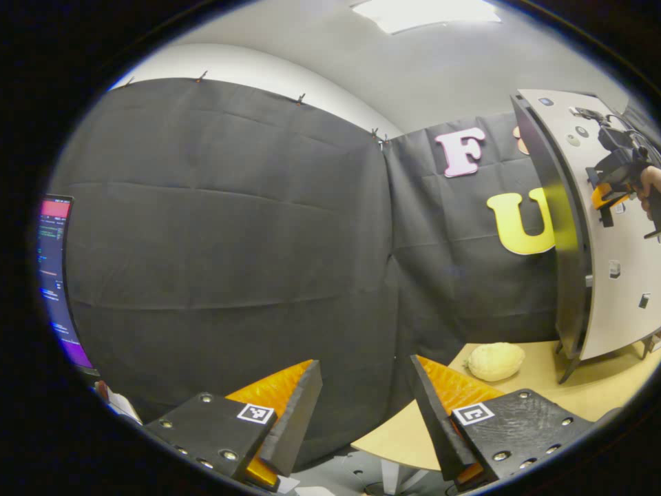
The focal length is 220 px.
Pixel (376, 162) is at a depth of 1.345 m.
Pixel (220, 331) is at a depth of 0.577 m.
Pixel (410, 412) is at a depth of 0.433 m.
Pixel (532, 189) is at a depth of 0.671 m.
Pixel (380, 198) is at a depth of 1.246 m.
Pixel (334, 233) is at a depth of 0.976 m.
